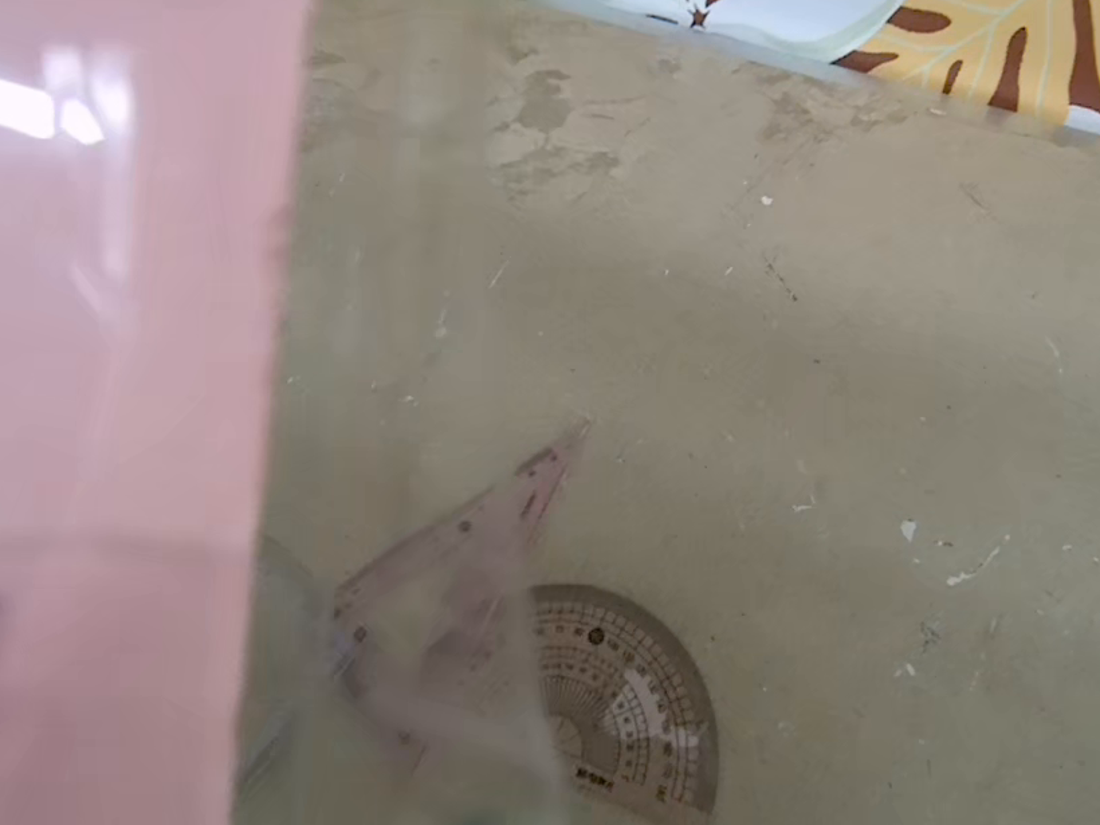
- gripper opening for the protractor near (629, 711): 5 cm.
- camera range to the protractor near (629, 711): 28 cm.
